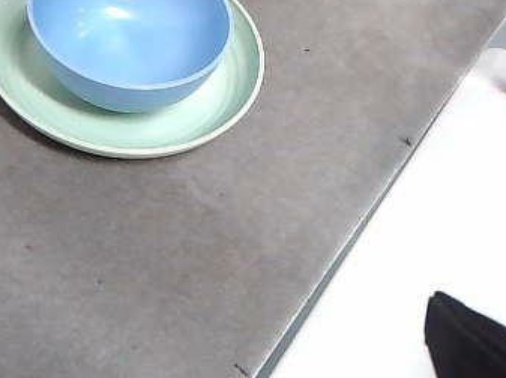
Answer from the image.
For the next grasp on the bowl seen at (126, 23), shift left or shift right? left
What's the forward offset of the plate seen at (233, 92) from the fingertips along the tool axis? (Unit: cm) 37
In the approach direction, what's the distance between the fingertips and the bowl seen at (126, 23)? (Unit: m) 0.40
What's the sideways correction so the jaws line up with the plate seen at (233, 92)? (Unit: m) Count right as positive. 0.04
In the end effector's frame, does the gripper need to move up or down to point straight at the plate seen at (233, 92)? down
